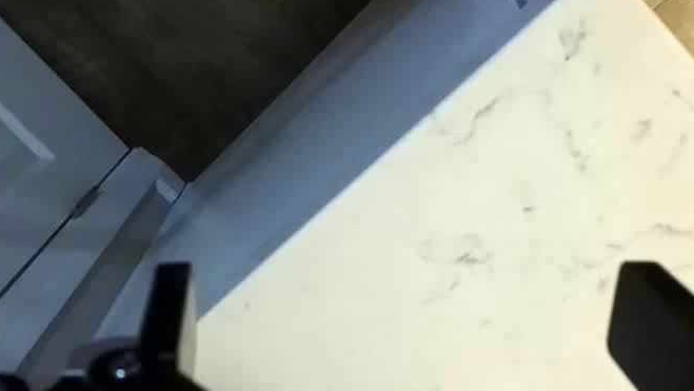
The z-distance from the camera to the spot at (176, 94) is 145cm.
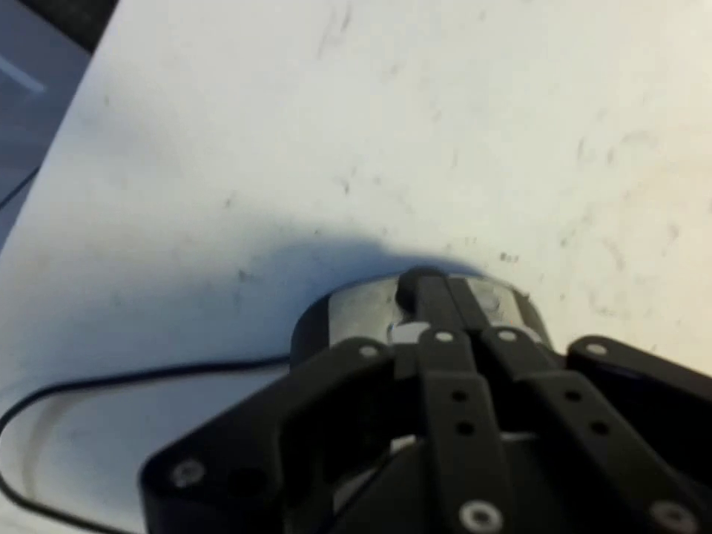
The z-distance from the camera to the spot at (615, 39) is 25cm.
